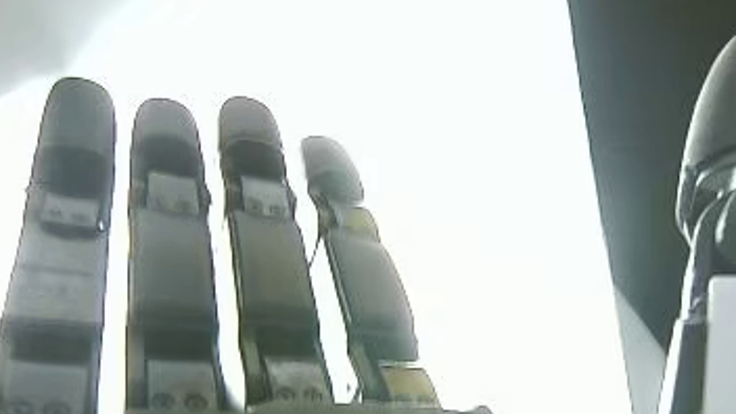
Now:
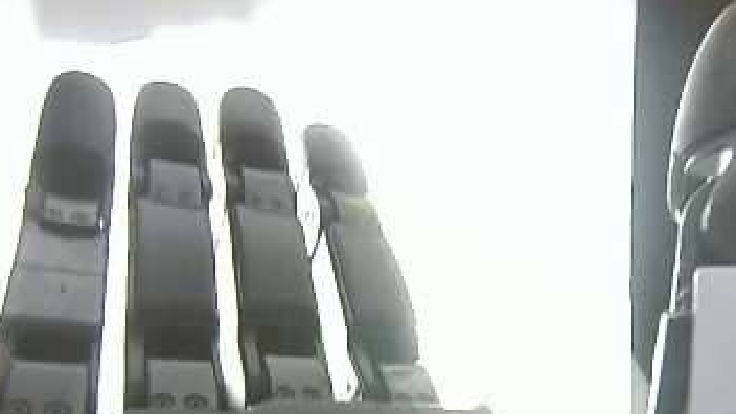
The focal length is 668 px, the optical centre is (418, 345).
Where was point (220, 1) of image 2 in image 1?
[26, 57]
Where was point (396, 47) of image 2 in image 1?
[260, 47]
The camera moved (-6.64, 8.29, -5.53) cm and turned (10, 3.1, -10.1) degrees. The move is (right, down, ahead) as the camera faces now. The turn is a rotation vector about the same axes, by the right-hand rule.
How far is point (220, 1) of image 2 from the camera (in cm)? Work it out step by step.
Same point in image 1: (26, 57)
Lens distortion: too large to triangulate
Estimated depth ≈ 37.1 cm
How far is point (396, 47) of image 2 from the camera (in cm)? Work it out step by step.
Same point in image 1: (260, 47)
Lens distortion: small
With the camera's turn undone = (260, 47) rotated by (-10, -3.1, 10.1) degrees = (275, 150)
Shift in x = 275 - 396 = -121 px
Pixels from centre = 275 - 418 = -143 px
Depth = (focal length · move right - pixels from centre · move ahead) / shift = (668 · (-6.64) - (-143) · (-5.53)) / (-121) = (-4435.52 - 790.79) / (-121) = -5226.31 / (-121) = 43.2 cm
